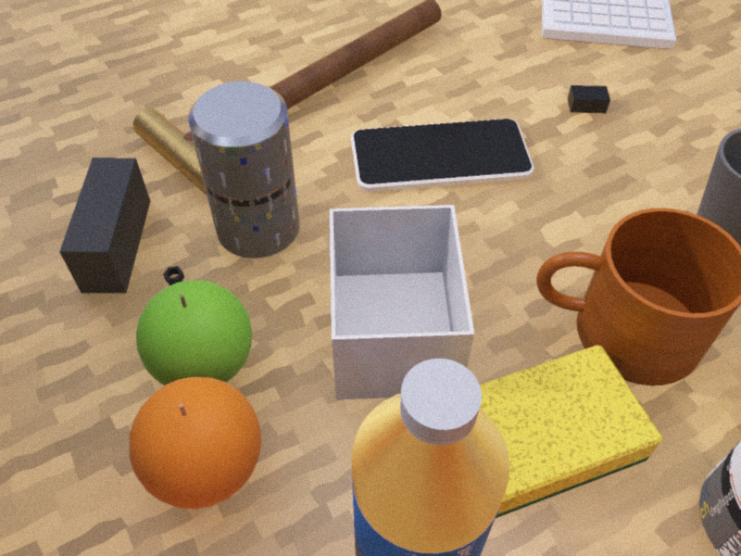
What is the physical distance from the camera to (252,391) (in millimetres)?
492

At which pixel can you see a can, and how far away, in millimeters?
[246, 167], 483 millimeters

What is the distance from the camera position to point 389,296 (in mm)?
538

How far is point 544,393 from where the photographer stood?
458 mm

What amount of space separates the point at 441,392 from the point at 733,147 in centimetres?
38.9

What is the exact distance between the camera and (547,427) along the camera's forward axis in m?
0.44

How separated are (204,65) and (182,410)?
425mm

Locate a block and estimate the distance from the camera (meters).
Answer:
[588, 99], 0.658 meters

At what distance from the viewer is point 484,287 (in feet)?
1.79

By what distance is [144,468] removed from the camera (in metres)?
0.40

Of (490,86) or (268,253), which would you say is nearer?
(268,253)

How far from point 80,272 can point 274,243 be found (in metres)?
0.14

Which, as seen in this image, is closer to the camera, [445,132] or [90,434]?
[90,434]

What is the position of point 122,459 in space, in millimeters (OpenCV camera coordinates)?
(-158, 115, 463)

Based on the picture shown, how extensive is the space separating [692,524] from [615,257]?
0.592 ft

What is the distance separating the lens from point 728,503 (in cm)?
40.2

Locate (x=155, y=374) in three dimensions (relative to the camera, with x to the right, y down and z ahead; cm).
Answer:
(-13.6, 6.1, 45.8)

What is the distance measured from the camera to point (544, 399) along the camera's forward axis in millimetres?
455

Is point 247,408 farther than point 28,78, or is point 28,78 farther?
point 28,78
